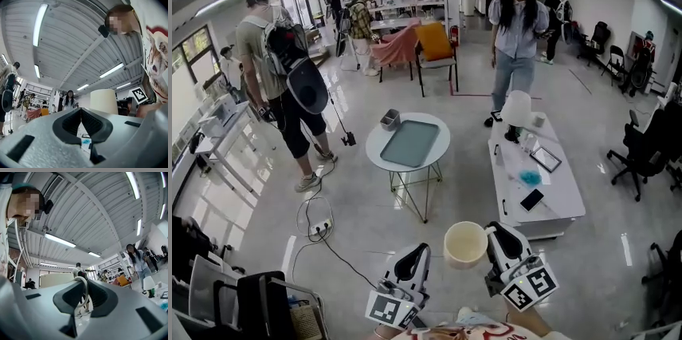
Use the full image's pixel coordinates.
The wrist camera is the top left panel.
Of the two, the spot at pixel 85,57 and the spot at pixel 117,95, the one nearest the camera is the spot at pixel 85,57.
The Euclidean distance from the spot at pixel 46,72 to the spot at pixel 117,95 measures 7.4m.
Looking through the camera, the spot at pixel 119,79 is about 3.5m away.
